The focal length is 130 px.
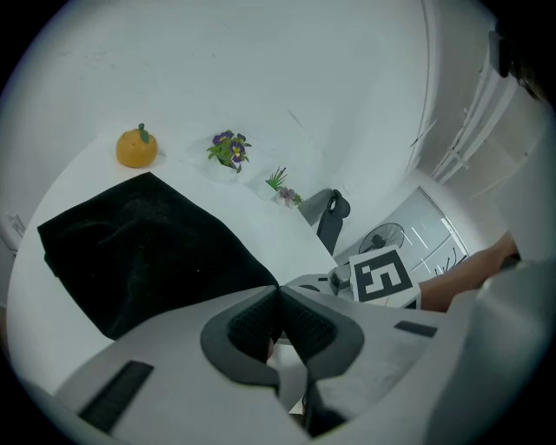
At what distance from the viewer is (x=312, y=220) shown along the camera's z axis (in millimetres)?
1097

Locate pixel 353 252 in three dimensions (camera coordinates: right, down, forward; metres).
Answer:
(1.501, 0.589, 2.346)

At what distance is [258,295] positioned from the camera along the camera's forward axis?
0.093 meters

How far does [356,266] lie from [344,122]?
0.640 metres

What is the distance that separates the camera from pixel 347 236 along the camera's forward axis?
2080 millimetres

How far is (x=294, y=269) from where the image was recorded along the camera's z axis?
0.371 metres

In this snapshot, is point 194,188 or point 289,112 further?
point 289,112

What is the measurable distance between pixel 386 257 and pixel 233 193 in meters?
0.418

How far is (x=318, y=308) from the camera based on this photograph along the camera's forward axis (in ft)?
0.227

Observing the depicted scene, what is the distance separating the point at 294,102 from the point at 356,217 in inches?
68.34

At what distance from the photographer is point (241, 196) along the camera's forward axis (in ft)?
1.419

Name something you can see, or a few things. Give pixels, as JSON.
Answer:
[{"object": "bag", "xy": [140, 253]}]

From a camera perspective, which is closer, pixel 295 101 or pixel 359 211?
pixel 295 101

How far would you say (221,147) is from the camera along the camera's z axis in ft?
1.004

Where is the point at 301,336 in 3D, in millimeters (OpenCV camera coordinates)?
(17, 82, 76)

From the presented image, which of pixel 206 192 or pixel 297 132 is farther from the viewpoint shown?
pixel 297 132

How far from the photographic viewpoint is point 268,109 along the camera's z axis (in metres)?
0.328

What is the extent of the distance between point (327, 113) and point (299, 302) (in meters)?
0.613
